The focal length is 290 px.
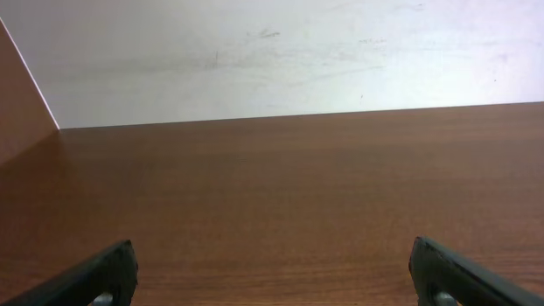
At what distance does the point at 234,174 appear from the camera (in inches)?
17.73

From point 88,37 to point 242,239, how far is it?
534 millimetres

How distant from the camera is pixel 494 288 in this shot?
61mm

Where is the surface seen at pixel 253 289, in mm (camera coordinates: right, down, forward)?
(-18, 132, 273)

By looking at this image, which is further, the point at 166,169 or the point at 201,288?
the point at 166,169

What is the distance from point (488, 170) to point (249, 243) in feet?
1.165

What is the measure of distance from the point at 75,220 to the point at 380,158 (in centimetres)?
45.4

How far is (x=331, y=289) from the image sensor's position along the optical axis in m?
0.266

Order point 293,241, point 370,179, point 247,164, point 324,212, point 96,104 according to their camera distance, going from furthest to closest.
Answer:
point 96,104
point 247,164
point 370,179
point 324,212
point 293,241

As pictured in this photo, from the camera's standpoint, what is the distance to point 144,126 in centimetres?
65.9

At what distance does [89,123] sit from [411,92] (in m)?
0.733

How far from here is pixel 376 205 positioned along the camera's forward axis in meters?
0.359

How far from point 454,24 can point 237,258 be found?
562 millimetres

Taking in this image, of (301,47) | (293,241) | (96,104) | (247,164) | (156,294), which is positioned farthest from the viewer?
(96,104)

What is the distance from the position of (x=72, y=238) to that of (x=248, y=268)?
0.237 m

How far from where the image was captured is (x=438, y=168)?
41.6cm

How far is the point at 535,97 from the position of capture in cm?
58.0

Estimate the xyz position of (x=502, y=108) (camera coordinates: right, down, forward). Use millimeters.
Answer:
(476, -91, 572)

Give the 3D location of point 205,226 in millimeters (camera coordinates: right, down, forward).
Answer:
(-83, 92, 354)

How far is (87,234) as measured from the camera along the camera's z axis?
362 millimetres

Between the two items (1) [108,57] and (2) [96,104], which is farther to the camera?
(2) [96,104]

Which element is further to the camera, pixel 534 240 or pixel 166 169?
pixel 166 169

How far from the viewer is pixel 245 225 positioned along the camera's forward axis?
35.0cm
